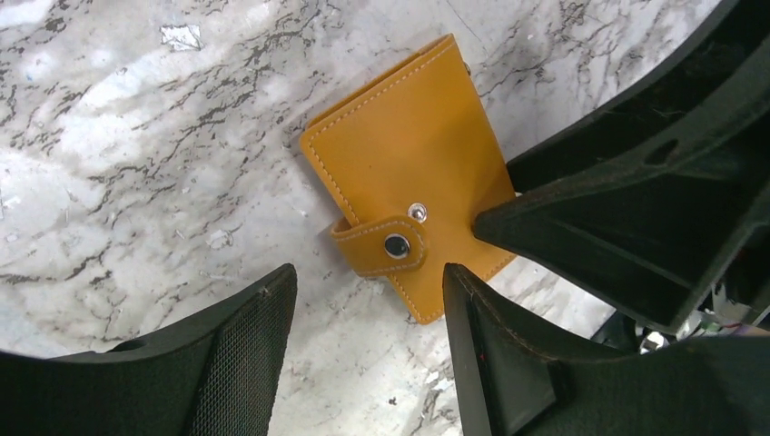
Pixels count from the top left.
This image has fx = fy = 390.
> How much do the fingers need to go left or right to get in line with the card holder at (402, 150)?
1.3 cm to the right
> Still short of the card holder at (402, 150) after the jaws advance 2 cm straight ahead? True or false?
true
